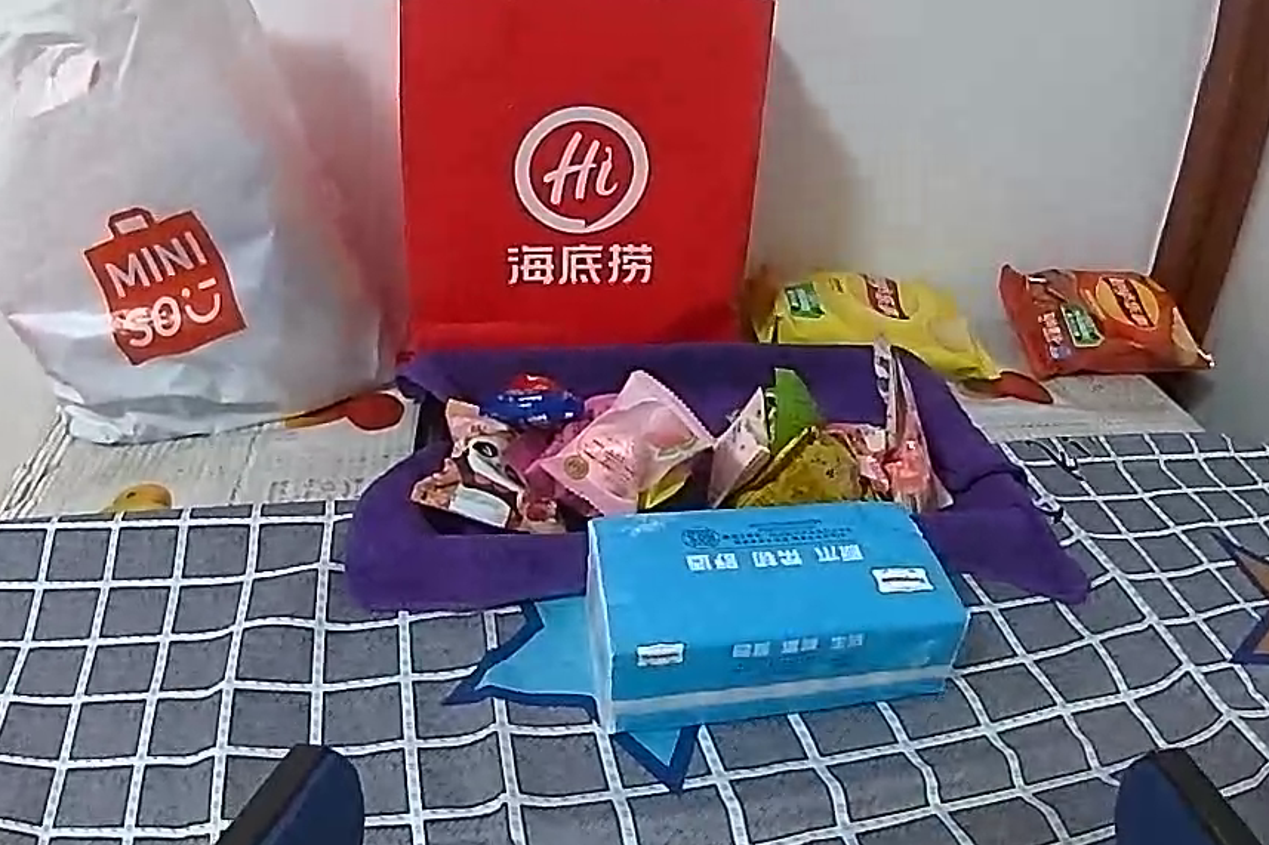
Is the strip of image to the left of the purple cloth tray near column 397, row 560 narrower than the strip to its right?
yes
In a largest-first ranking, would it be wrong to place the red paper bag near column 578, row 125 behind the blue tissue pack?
yes
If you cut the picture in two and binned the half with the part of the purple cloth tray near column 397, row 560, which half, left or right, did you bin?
left
